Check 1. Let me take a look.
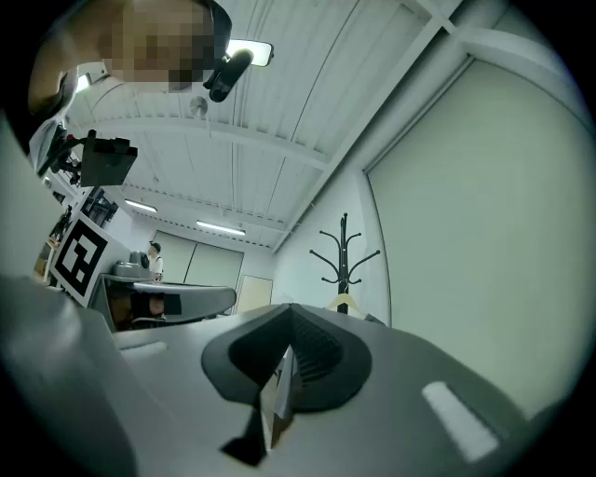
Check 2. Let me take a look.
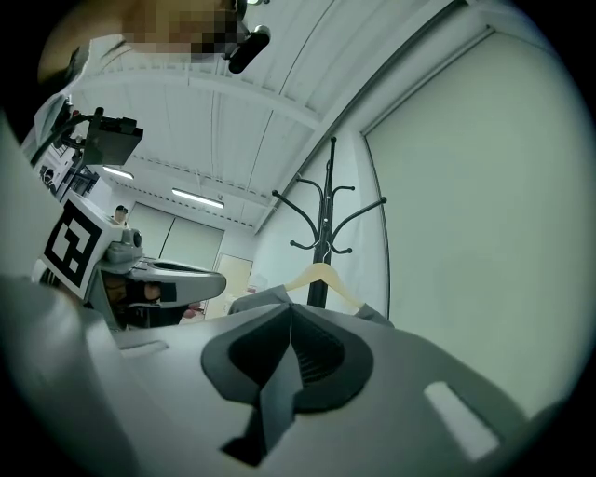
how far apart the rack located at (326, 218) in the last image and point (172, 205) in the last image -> About 5.32 meters apart.
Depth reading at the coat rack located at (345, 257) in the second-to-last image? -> It's about 0.81 meters away.
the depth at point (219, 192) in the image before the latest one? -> Roughly 2.52 meters.
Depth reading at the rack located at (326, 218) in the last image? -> Estimated at 0.49 meters.
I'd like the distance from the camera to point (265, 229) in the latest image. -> Its depth is about 3.52 meters.
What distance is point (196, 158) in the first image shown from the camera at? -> About 1.79 meters.
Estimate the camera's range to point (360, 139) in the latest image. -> Looks like 1.06 meters.
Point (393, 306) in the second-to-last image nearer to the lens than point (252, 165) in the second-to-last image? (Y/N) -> Y
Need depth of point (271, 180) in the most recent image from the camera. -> It's roughly 2.43 meters from the lens.
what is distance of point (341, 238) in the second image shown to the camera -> About 0.80 meters from the camera.
